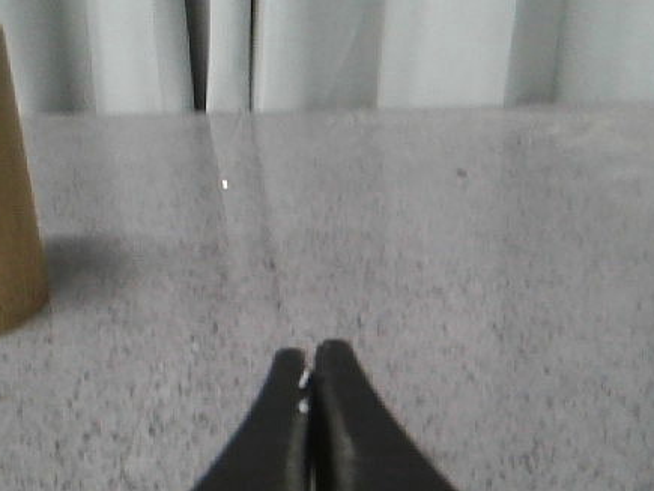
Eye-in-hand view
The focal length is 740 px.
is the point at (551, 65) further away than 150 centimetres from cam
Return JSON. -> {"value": false}
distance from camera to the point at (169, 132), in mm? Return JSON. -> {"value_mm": 610}
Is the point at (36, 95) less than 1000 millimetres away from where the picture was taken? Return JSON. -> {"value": true}
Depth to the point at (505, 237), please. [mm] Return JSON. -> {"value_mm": 412}
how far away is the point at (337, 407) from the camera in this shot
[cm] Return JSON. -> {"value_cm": 9.2}
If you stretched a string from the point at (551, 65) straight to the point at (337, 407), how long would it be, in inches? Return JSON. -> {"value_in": 26.9}
